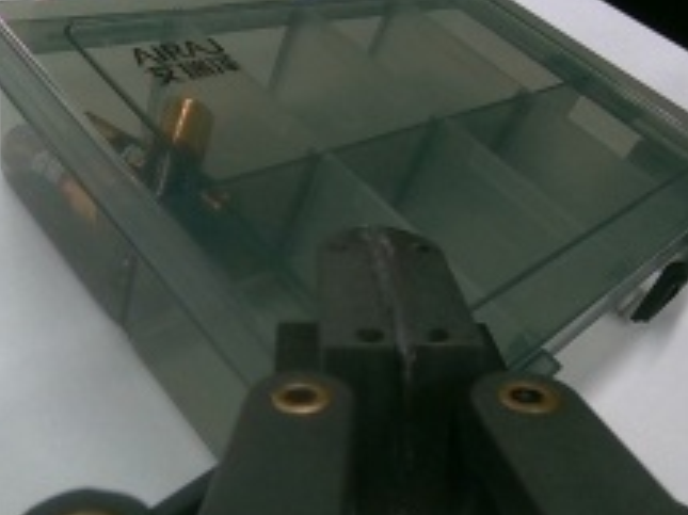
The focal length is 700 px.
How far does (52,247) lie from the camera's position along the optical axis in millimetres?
167

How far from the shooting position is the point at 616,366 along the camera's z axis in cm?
21.1

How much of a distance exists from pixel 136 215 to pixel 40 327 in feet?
0.14

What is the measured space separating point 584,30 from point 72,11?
0.36 metres

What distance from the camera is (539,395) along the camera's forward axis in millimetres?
73

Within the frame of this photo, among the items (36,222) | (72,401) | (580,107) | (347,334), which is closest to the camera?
(347,334)

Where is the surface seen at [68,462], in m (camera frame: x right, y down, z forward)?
(-0.053, 0.039, 0.131)

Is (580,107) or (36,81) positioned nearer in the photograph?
(36,81)

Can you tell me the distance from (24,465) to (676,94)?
0.40 metres

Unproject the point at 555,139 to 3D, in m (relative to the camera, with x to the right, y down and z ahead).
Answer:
(0.068, -0.039, 0.229)

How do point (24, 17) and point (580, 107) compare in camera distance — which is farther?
point (580, 107)

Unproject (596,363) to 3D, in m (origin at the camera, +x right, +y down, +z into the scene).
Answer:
(0.074, 0.031, 0.208)

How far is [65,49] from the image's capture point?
161mm

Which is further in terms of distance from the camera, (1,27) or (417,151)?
(417,151)

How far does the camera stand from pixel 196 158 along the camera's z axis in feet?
0.48

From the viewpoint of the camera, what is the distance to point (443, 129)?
7.70 inches

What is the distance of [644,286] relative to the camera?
0.744 feet

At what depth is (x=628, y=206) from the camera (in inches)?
7.51

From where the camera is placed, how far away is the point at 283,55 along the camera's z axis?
0.676ft

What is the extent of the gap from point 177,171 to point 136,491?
6.3 cm

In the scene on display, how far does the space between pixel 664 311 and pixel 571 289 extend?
0.10 m

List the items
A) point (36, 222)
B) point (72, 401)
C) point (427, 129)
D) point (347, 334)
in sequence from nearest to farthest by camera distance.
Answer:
point (347, 334)
point (72, 401)
point (36, 222)
point (427, 129)

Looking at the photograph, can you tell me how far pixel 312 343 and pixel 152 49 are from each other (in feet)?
0.39
